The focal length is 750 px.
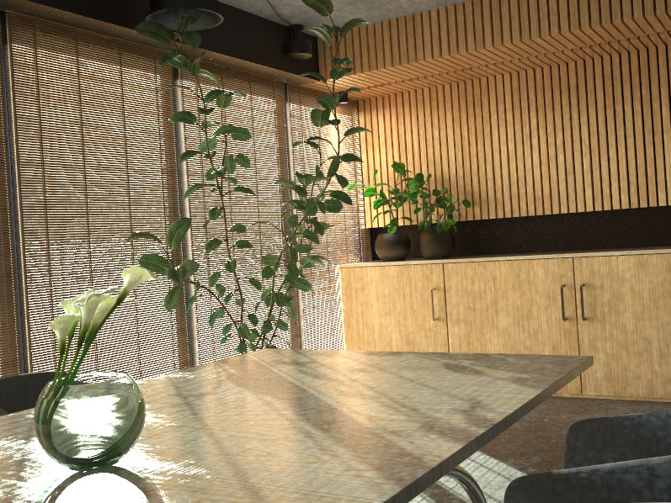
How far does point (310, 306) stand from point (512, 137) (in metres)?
2.60

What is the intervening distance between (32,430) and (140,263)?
2.87m

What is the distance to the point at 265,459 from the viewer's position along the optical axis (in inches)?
79.8

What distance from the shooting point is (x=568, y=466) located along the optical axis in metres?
2.58

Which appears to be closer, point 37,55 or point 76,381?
point 76,381

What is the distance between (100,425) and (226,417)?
65 cm

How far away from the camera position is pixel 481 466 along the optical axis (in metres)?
4.81

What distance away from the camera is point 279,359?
12.4 feet

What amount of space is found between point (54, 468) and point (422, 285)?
17.8 ft

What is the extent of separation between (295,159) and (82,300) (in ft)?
17.1

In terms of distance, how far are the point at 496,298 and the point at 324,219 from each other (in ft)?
6.24

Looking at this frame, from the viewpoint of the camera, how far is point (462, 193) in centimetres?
765

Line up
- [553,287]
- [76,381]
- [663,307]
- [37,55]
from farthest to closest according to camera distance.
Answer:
1. [553,287]
2. [663,307]
3. [37,55]
4. [76,381]

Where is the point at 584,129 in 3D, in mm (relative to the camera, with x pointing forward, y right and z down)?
(6963, 2348, -1154)

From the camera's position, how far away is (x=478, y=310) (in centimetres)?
697

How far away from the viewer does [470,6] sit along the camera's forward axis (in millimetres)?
6325

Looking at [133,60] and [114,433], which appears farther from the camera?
[133,60]

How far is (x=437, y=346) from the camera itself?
23.7 ft

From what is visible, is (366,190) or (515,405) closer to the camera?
(515,405)

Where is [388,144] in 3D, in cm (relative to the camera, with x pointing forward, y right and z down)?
(808, 58, -117)

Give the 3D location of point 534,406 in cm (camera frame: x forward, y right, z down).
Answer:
(254, 68, 53)

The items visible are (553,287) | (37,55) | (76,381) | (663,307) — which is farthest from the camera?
(553,287)

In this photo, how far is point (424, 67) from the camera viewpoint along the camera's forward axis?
6.85 metres
